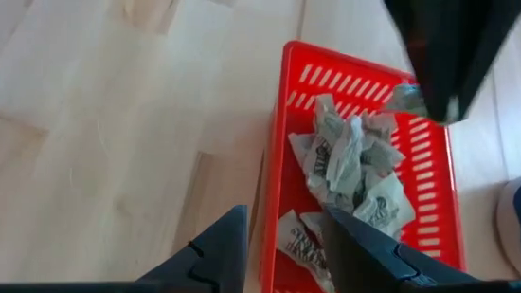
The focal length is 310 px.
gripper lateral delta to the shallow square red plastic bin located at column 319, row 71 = right 2.5 centimeters
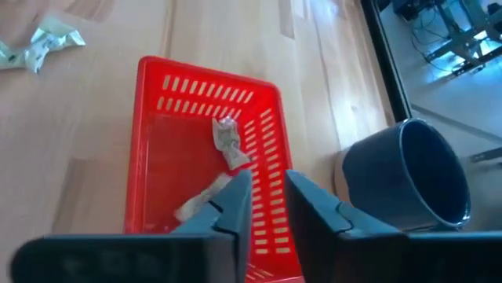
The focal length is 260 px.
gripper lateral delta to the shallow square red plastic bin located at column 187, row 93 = left 6.1 centimeters
